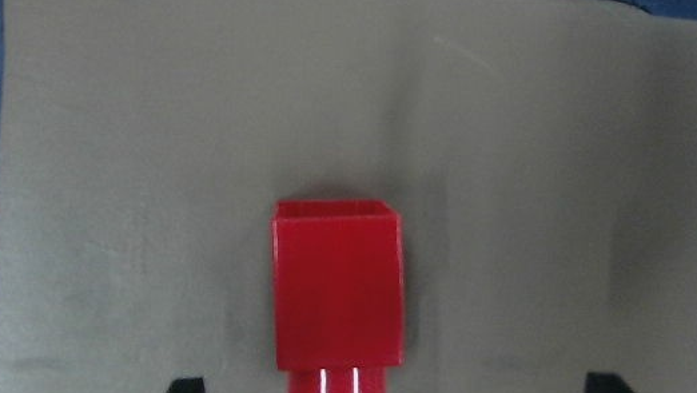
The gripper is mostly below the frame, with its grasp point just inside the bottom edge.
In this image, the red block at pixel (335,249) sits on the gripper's left.
